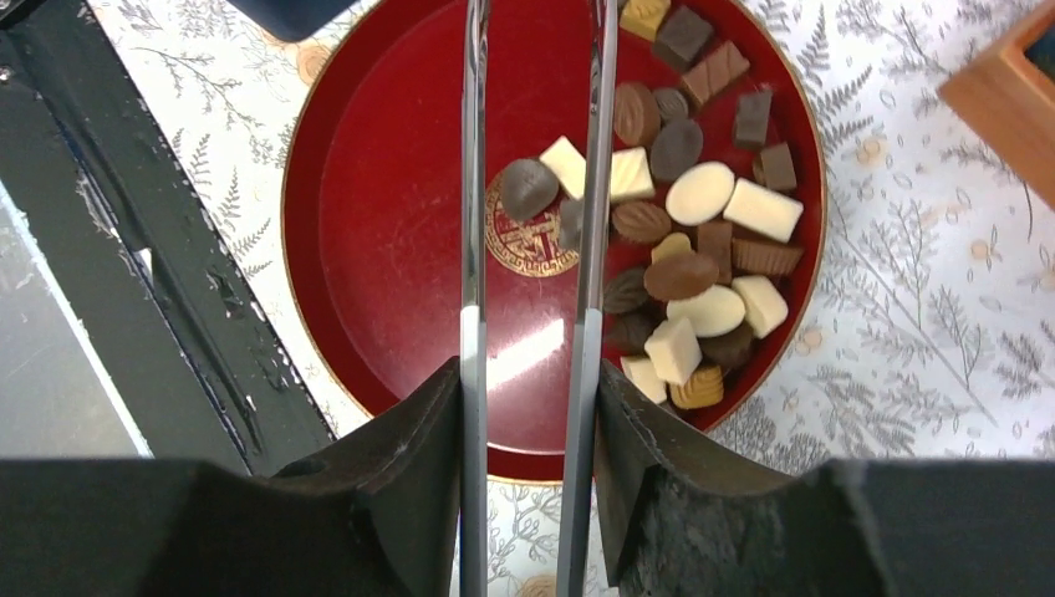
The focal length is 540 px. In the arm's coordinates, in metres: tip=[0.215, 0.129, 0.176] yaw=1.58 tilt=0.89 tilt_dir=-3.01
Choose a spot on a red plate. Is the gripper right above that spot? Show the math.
Red plate: at (371, 205)
Spot straight below the gripper: (576, 338)
Error right in the picture ~ -0.126 m
Error up in the picture ~ 0.081 m
Picture right, in the arm's axes = (cos(yaw), sin(yaw)) = (cos(1.58), sin(1.58)) = (-0.009, 1.000)
Picture up, in the arm's axes = (-sin(yaw), cos(yaw)) = (-1.000, -0.009)
Move = error right * picture right + error up * picture up = -0.126 * (-0.009, 1.000) + 0.081 * (-1.000, -0.009) = (-0.080, -0.127) m
Goal = tip + move = (0.215, 0.129) + (-0.080, -0.127) = (0.135, 0.002) m
Distance to move = sqrt((-0.080)**2 + (-0.127)**2) = 0.150 m
Lined up (within 0.02 m)? 0.150 >= 0.02, so no
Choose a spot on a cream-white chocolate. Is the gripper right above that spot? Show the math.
Cream-white chocolate: at (763, 210)
Spot straight below the gripper: (576, 338)
Error right in the picture ~ 0.101 m
Error up in the picture ~ 0.069 m
Picture right, in the arm's axes = (cos(yaw), sin(yaw)) = (cos(1.58), sin(1.58)) = (-0.009, 1.000)
Picture up, in the arm's axes = (-sin(yaw), cos(yaw)) = (-1.000, -0.009)
Move = error right * picture right + error up * picture up = 0.101 * (-0.009, 1.000) + 0.069 * (-1.000, -0.009) = (-0.070, 0.100) m
Goal = tip + move = (0.215, 0.129) + (-0.070, 0.100) = (0.145, 0.229) m
Distance to move = sqrt((-0.070)**2 + 0.100**2) = 0.122 m
Lined up (within 0.02 m)? 0.122 >= 0.02, so no
